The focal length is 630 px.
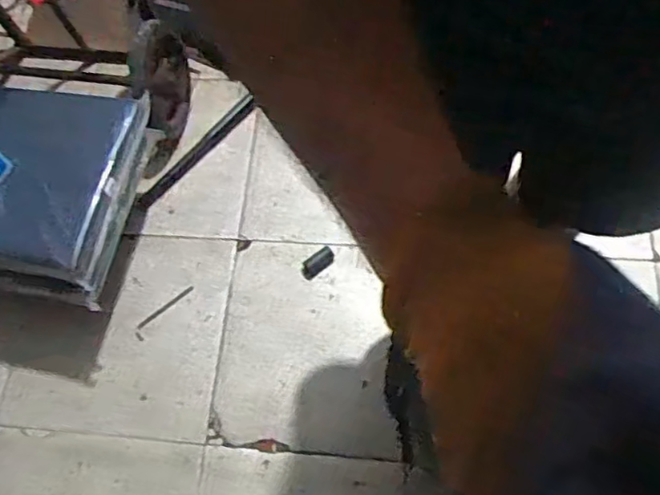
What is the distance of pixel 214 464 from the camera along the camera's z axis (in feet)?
3.55

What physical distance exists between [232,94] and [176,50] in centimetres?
15.6

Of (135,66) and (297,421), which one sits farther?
(135,66)

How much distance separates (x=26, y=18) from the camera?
1.53 m

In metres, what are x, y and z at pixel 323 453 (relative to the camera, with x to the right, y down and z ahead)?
(-0.012, 0.359, 1.088)

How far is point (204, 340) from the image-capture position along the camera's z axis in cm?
118.3

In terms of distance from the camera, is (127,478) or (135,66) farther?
(135,66)

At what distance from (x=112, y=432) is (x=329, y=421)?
388 mm

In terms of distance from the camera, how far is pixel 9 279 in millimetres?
1100

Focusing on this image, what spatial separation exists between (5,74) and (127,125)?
52.6 centimetres

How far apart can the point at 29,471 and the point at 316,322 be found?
1.883 feet

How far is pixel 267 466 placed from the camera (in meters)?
1.08

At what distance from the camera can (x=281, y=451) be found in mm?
1088

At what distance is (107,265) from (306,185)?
0.42 meters

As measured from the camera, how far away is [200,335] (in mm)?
1190

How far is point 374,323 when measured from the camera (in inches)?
46.34

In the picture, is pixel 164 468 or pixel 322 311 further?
pixel 322 311

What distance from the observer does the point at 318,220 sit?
1.25 metres

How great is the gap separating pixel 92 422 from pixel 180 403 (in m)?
0.16

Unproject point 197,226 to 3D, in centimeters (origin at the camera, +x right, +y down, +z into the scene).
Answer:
(-27.5, -4.2, 129.9)

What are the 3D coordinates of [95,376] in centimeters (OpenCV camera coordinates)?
(-43.5, 23.9, 115.3)
